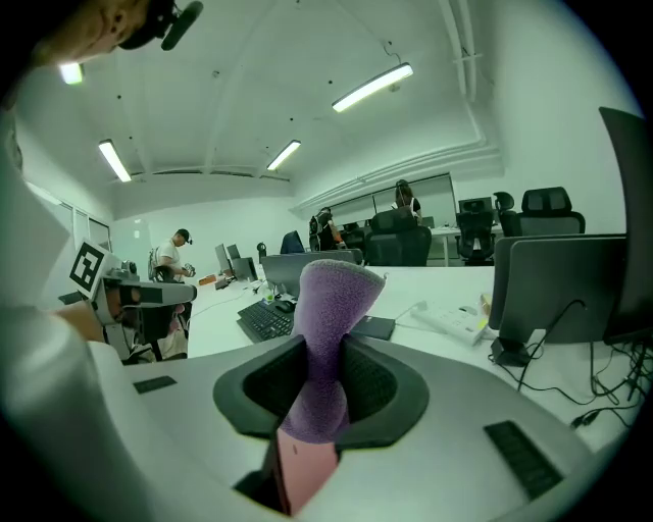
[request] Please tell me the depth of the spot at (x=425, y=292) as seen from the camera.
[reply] About 0.59 meters.
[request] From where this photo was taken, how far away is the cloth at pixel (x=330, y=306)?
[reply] 0.09 meters.
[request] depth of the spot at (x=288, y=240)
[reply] I'd say 2.07 meters.
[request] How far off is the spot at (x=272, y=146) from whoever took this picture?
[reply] The spot at (x=272, y=146) sits about 3.07 meters away.
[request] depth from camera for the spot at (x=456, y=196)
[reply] Roughly 2.19 meters.
